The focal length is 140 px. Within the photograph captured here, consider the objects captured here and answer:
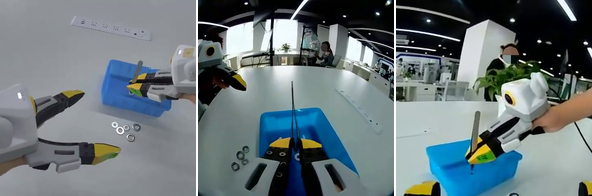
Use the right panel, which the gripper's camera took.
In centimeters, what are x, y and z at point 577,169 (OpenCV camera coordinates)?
(23.3, 19.4, 30.6)

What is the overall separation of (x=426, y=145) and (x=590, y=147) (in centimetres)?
63.3

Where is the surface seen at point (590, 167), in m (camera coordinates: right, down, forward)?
(0.290, 0.201, 0.309)

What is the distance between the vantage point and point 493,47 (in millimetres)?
3475

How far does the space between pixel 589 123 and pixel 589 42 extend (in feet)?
11.099

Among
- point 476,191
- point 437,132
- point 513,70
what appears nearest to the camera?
point 476,191

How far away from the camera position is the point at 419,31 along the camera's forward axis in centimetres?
423.6

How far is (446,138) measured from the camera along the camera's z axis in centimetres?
41.8

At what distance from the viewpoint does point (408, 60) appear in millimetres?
5312

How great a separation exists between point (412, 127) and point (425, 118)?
0.422ft

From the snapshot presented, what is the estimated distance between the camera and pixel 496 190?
218 millimetres

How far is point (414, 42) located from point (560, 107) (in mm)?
6627

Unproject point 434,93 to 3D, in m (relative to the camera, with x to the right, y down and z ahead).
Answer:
(-1.149, -0.108, 2.534)

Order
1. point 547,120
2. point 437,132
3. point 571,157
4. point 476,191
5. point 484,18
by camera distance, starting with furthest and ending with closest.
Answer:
point 484,18, point 437,132, point 571,157, point 547,120, point 476,191

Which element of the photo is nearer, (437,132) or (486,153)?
(486,153)

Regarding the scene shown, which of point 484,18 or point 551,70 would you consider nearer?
point 484,18

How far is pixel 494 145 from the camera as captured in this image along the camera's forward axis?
0.748 ft

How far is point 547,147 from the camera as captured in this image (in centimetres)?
44.5

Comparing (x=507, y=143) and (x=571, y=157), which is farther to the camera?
(x=571, y=157)

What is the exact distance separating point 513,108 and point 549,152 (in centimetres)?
26.1

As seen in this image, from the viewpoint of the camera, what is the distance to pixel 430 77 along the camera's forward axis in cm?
312.1

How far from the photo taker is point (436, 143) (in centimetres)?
36.8

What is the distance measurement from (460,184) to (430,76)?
11.064ft
